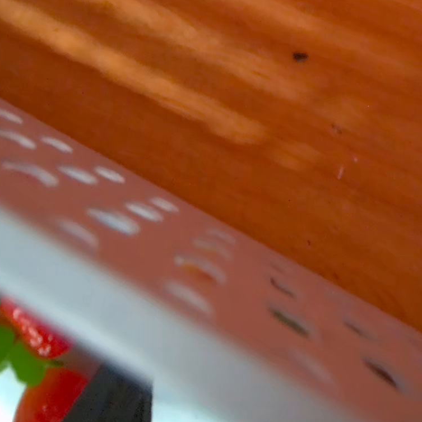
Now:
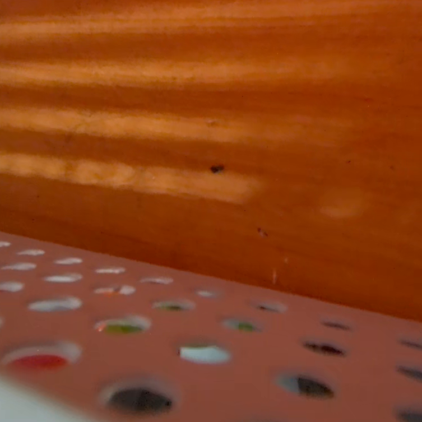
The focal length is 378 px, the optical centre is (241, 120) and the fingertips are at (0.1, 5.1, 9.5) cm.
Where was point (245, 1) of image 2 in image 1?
out of view
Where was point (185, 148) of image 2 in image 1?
[265, 25]
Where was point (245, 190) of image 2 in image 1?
[326, 85]
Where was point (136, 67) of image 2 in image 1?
out of view
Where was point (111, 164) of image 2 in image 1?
[167, 18]
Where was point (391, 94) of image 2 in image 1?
out of view
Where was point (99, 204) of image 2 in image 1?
[145, 59]
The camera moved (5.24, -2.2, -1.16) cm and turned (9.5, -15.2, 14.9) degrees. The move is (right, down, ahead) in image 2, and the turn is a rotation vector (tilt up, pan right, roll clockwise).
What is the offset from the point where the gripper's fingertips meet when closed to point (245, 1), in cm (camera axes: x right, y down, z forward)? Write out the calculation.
Same point in image 1: out of view, so can't triangulate
Depth ≈ 12.9 cm
Right of the camera ≈ 0.1 cm
Down from the camera ≈ -3.8 cm
Offset = (right, down, depth) − fingertips = (0.1, -3.8, 12.9) − (0.1, 5.1, 9.5) = (0.0, -8.9, 3.4) cm
Is that point where the fingertips would close? no
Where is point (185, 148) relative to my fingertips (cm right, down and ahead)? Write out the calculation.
Same point in image 1: (265, 25)
Lens distortion: small
With the camera's turn undone = (265, 25) rotated by (-9.5, 15.2, -14.9) degrees = (349, 70)
Shift in x = 349 − 185 = 164 px
Pixels from centre = 349 − 241 = 108 px
Depth = (focal length × move right − pixels from centre × move ahead) ÷ shift = (378 × 5.24 − 108 × (-1.16)) ÷ 164 = (1980.72 − (-125.28)) ÷ 164 = 2106 ÷ 164 = 12.8 cm
Right of the camera = (x − centre x) × depth ÷ focal length = (185 − 241) × 12.8 ÷ 378 = -1.9 cm
Down from the camera = (y − centre y) × depth ÷ focal length = (148 − 120) × 12.8 ÷ 378 = 0.9 cm
Offset = (right, down, depth) − fingertips = (-1.9, 0.9, 12.8) − (0.1, 5.1, 9.5) = (-2.0, -4.2, 3.3) cm
Is that point where the fingertips would close? no
